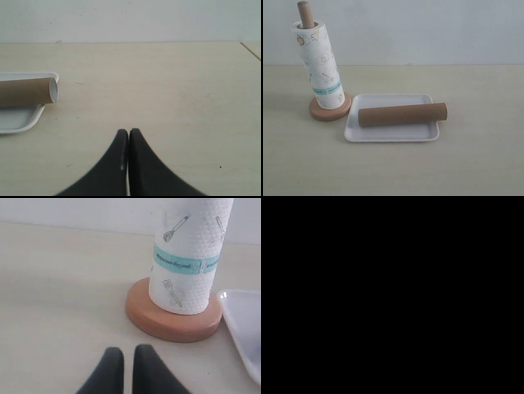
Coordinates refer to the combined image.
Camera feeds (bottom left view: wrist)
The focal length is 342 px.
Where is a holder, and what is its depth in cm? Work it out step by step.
Location: (172, 320)
Edges: (126, 301), (219, 324)
Apparent span = √((219 − 126)² + (324 − 301)²) = 96 px
Physical span ≈ 11.9 cm
Depth = focal length × physical span / apparent span = 342 × 11.9 / 96 = 42.4 cm
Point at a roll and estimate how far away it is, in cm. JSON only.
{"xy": [193, 219], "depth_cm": 34.1}
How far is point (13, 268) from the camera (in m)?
0.508
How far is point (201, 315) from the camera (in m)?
0.423
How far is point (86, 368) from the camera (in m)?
0.355
